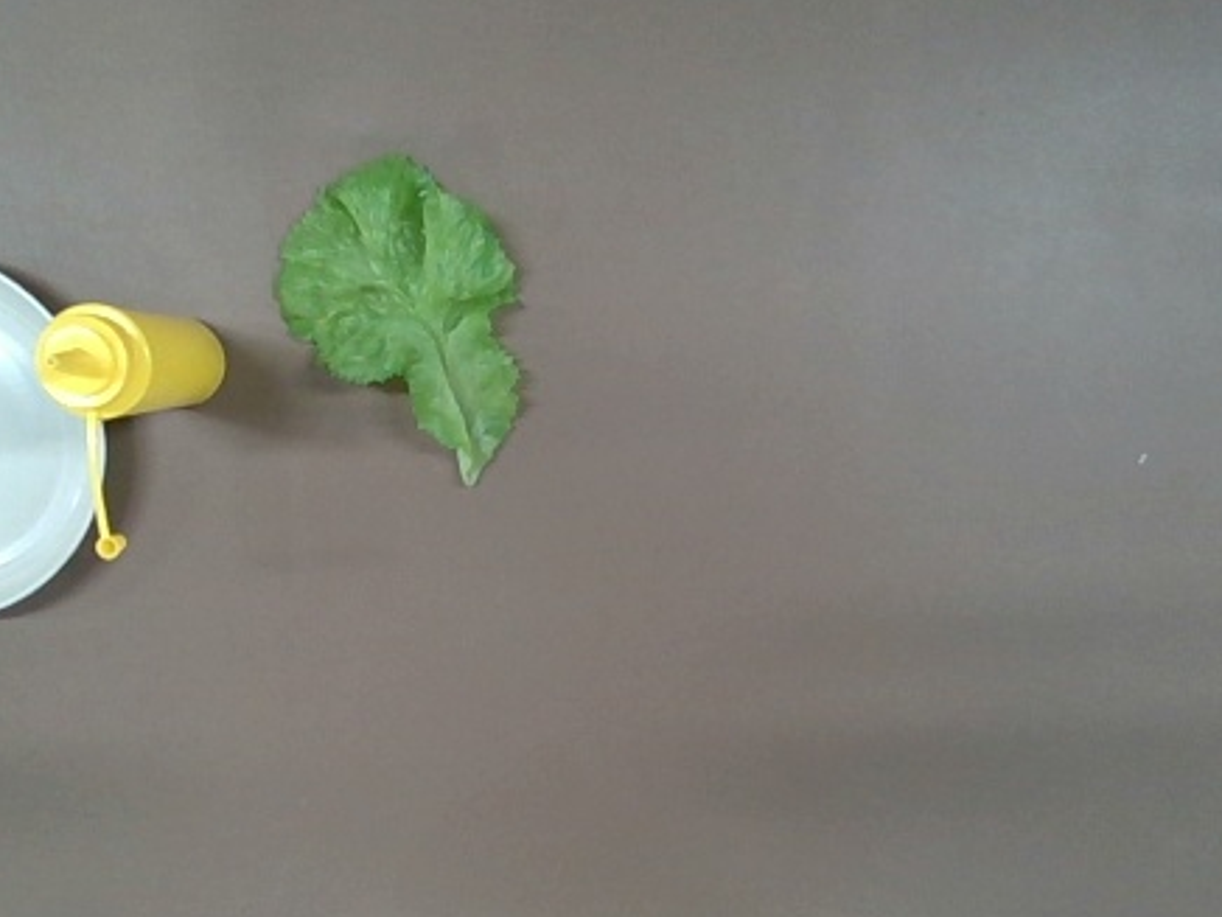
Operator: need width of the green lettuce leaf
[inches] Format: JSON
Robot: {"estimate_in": 5.7}
